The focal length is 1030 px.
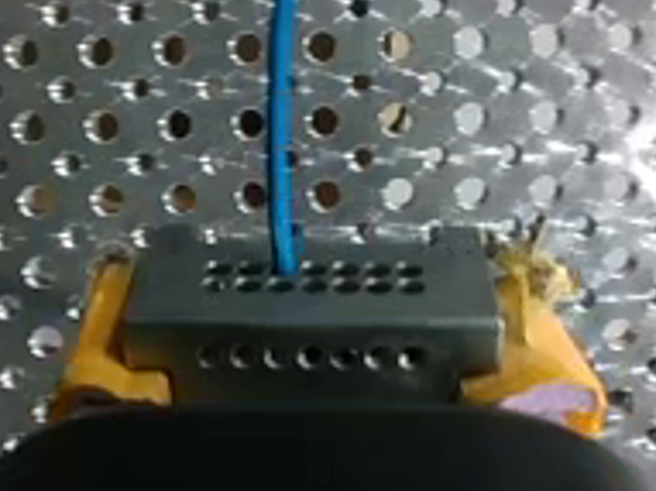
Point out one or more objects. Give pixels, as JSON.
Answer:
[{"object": "connector", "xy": [314, 303]}, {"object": "blue cable", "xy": [279, 39]}]

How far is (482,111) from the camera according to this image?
27.8 cm

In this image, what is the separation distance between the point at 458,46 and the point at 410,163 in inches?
1.32

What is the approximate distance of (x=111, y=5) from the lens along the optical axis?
0.273m

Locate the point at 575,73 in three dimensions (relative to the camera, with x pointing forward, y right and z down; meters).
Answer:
(0.277, 0.066, -0.046)

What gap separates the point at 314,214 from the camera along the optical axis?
0.927 ft

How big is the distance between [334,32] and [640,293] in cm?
11.0

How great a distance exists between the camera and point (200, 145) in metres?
0.279

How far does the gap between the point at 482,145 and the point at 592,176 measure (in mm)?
31

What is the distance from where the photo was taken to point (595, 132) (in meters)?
0.278

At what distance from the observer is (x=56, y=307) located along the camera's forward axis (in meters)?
0.287

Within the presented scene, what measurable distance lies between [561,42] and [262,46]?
0.079m

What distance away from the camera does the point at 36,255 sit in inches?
11.21

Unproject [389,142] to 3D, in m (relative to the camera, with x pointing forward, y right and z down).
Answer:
(0.279, 0.017, -0.028)

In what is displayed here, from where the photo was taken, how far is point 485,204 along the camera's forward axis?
0.282 m
